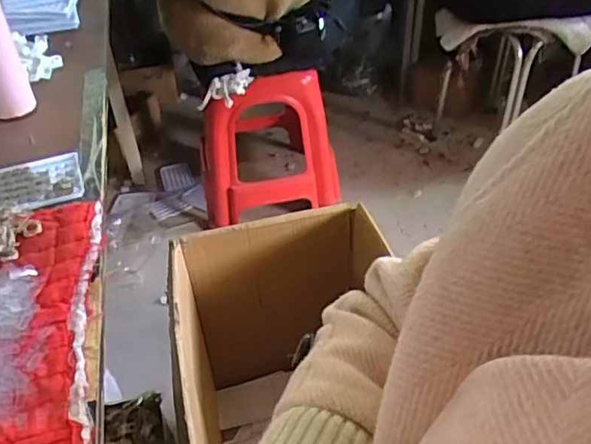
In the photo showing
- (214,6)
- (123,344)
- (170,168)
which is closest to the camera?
(214,6)

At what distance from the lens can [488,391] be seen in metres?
0.21

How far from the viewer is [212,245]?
94.3 centimetres

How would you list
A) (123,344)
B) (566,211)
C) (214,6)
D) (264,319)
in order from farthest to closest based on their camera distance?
(123,344)
(214,6)
(264,319)
(566,211)

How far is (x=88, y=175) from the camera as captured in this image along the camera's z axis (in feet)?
2.32

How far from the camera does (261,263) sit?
3.288 ft

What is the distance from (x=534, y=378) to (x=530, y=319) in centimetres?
4.4

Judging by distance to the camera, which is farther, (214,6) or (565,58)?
(565,58)

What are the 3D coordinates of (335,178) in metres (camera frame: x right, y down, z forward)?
(0.113, -0.123, 1.681)

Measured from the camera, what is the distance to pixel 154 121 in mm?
2059

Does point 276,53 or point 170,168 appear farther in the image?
point 170,168

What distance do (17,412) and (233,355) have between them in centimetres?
65.9

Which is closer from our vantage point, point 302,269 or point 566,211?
point 566,211

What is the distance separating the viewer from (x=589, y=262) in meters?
0.23

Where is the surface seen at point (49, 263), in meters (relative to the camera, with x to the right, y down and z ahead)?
(-0.251, 0.042, 0.583)

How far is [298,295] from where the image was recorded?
107.6 cm

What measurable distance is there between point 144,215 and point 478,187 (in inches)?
61.43

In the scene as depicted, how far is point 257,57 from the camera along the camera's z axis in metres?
1.39

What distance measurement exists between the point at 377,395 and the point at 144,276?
133.5 cm

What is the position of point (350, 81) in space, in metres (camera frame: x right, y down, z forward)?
(0.199, -0.515, 2.160)

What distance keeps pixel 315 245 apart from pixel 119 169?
1.07m

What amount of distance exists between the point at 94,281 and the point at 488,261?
0.43 meters

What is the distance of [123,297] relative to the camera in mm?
1531
